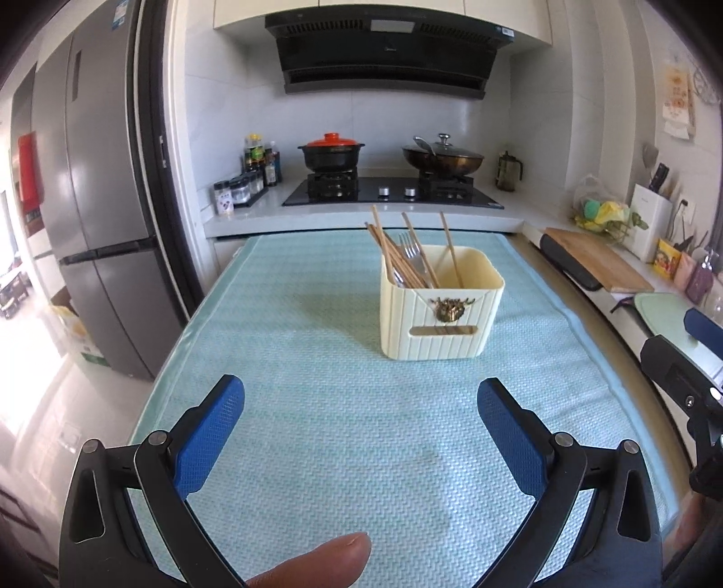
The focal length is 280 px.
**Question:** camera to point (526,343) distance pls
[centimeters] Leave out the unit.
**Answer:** 41.3

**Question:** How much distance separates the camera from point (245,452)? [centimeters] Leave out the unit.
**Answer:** 27.5

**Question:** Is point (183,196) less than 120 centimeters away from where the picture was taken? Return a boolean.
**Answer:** true

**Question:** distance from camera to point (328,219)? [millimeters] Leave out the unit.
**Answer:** 771

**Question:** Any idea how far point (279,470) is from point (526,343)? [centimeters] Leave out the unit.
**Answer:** 42.1

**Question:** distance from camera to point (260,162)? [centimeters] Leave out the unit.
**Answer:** 105.5

